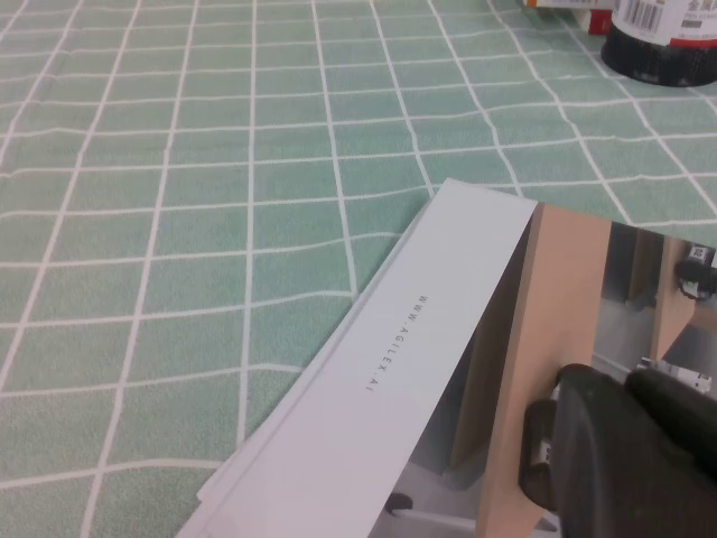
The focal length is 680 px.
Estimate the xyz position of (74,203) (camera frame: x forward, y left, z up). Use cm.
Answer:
(37.2, 15.1, 4.1)

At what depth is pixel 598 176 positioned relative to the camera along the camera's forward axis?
38.3cm

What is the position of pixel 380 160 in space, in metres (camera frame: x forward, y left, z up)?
(0.400, -0.017, 0.069)

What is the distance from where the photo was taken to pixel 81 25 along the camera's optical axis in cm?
55.9

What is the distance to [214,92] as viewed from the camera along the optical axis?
469 millimetres

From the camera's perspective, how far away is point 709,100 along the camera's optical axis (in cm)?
44.8

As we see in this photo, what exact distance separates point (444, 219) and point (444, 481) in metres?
0.138

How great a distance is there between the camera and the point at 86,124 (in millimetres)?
436

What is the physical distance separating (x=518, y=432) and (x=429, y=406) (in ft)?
0.107

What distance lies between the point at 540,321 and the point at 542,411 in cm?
4.9

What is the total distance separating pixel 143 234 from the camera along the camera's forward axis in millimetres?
351

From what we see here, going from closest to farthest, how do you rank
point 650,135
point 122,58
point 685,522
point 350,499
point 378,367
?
point 685,522, point 350,499, point 378,367, point 650,135, point 122,58

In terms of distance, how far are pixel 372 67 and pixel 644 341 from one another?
0.302m

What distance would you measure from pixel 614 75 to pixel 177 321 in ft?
1.150

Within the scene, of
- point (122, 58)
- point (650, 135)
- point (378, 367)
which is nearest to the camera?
point (378, 367)

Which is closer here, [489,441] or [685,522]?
[685,522]

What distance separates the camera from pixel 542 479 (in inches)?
8.71

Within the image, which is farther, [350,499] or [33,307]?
[33,307]

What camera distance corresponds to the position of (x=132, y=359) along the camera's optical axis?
287 millimetres

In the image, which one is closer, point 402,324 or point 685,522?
point 685,522

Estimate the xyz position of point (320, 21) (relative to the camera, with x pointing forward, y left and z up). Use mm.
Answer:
(560, 25, 210)

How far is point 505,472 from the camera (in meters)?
0.231

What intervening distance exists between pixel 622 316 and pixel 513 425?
7.5cm
